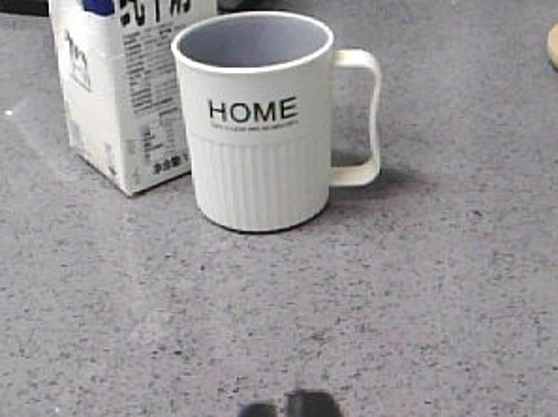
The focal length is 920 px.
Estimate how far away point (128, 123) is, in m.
0.495
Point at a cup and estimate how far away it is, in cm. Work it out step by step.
Position in the image: (269, 173)
Edge pixels: (268, 11), (301, 223)
Size in the image = sqrt((301 - 268)^2 + (223 - 11)^2) = 215 px
Physical size ≈ 11.0 cm
Depth = focal length * physical size / size in the image = 920 * 11.0 / 215 = 47.1 cm
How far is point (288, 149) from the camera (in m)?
0.444
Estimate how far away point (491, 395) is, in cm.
36.6
